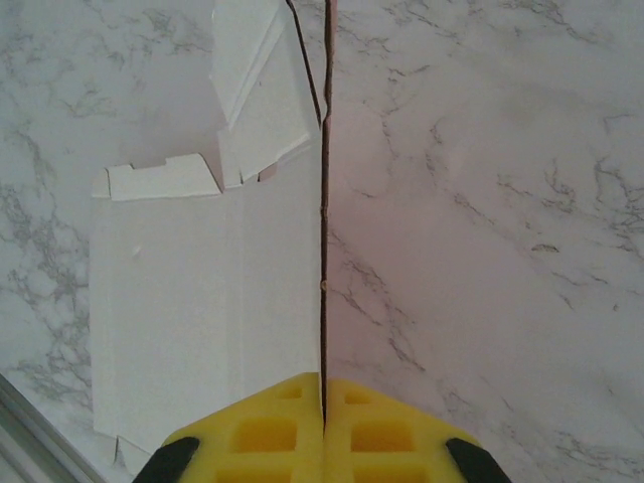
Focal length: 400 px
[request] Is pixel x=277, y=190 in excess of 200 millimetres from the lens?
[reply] Yes
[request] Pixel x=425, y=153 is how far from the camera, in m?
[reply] 0.272 metres
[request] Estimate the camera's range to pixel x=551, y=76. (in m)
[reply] 0.253 metres
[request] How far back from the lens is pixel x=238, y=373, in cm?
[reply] 26.2 centimetres
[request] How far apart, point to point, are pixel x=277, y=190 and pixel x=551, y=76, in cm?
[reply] 19.1 centimetres
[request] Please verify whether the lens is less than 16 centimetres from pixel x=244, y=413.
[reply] Yes
